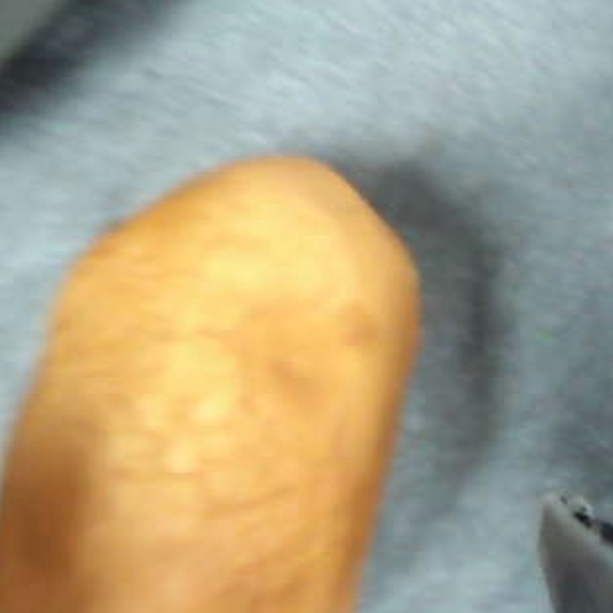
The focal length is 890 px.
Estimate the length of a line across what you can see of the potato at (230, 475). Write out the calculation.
Real size: about 5.2 cm
Edges: (13, 423), (376, 510)
Size in pixels = sqrt((376 - 13)^2 + (510 - 423)^2) = 373 px
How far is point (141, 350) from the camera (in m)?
0.12
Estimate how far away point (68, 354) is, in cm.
12.0
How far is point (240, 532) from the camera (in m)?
0.11
